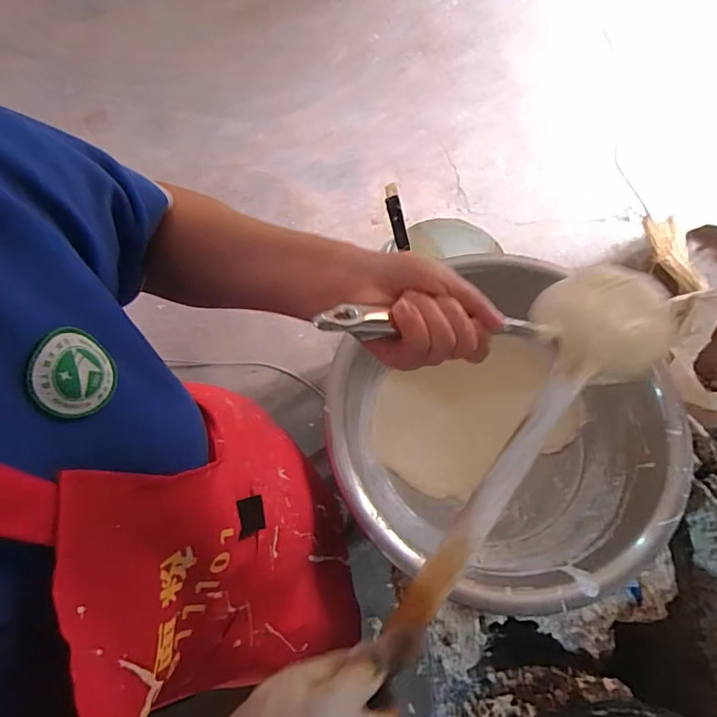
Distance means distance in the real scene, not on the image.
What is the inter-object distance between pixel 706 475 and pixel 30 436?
898 mm

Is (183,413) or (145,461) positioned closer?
(145,461)

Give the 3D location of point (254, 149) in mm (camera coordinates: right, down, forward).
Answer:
(-380, -768, 1842)

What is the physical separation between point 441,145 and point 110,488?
1.823 meters

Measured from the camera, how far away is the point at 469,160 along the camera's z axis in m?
1.853

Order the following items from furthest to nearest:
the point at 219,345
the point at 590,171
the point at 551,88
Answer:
the point at 551,88 > the point at 590,171 > the point at 219,345

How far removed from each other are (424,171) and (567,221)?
524 millimetres

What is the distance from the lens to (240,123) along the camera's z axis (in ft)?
5.973

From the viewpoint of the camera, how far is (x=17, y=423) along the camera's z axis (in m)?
0.230

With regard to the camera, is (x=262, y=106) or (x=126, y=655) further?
(x=262, y=106)

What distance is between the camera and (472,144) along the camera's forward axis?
187.2 cm

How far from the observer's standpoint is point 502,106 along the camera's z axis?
1935mm

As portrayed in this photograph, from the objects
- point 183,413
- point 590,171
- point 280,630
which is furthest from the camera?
point 590,171

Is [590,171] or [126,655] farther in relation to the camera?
[590,171]

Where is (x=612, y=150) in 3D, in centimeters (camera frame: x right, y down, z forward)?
(94.1, -76.9, 186.0)

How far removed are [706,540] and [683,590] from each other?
10.6cm

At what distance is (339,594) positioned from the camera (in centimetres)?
76.7

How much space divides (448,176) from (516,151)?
29.2cm

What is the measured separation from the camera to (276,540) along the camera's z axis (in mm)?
522

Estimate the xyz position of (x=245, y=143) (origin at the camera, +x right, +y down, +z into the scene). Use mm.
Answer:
(-413, -789, 1841)

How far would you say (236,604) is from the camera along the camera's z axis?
0.456m

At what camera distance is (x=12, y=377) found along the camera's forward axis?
228 millimetres

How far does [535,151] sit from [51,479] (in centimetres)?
196.0
